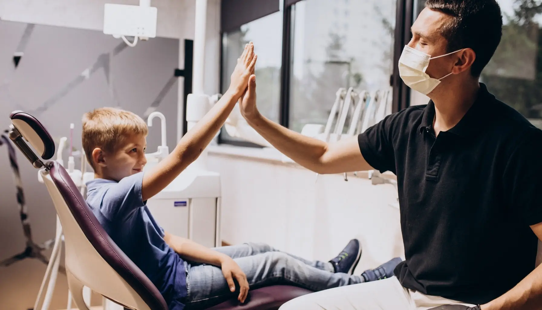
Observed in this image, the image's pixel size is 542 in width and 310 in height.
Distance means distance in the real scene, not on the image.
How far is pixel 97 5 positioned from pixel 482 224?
3.52 m

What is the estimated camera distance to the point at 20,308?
2.25 metres

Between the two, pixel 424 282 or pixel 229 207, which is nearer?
pixel 424 282

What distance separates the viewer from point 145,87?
2350 millimetres

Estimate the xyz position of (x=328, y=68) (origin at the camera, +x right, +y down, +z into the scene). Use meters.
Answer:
(0.37, -0.56, 2.97)

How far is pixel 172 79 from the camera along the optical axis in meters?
2.39

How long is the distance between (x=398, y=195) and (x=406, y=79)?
32cm

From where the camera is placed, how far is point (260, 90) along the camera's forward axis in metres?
3.75

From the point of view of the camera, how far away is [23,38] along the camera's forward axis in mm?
2172

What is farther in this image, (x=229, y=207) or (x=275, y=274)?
(x=229, y=207)

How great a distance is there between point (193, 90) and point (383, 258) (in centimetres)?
118

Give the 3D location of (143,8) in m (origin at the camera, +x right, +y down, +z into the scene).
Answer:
(-0.57, -0.66, 2.04)

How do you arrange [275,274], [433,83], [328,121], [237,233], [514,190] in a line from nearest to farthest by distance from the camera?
[514,190], [433,83], [275,274], [328,121], [237,233]

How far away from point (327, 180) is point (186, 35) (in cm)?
216

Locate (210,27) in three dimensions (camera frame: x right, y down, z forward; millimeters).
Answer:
(-552, -1168, 4160)

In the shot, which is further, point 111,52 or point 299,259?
point 111,52

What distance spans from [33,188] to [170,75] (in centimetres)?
87

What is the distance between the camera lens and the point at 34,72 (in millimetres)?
2197

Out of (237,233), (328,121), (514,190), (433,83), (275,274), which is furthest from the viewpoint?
(237,233)

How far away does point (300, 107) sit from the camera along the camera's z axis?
128 inches

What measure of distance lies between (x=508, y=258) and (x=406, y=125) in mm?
429

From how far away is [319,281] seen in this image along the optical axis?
57.6 inches

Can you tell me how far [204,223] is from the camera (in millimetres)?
2104
